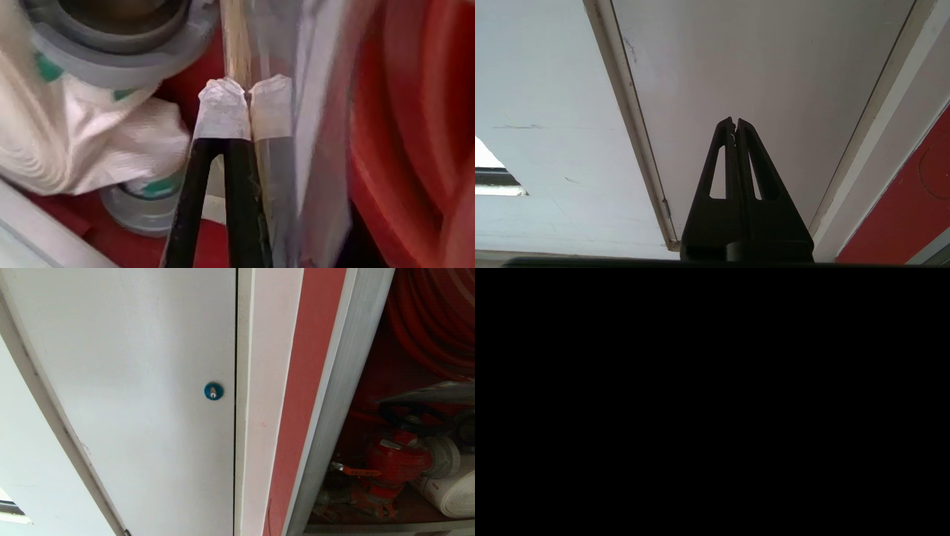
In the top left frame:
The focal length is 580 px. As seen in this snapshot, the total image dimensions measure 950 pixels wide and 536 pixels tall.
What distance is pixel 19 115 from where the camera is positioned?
36.4cm

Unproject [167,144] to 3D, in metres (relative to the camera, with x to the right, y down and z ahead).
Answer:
(-0.057, 0.008, 0.462)

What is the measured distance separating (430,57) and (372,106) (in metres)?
0.045

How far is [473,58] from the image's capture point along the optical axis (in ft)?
0.646

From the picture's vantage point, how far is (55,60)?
28.6cm

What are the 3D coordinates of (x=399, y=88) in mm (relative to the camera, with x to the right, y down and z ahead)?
(67, -19, 244)

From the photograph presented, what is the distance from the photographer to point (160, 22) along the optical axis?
0.973 feet

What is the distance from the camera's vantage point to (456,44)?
19.3 centimetres

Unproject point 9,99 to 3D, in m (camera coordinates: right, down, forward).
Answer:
(-0.143, -0.022, 0.351)

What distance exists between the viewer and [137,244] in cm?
50.6

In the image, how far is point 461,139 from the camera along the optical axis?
22.3 cm

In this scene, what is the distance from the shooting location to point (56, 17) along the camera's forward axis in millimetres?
285

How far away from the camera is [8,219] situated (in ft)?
1.485
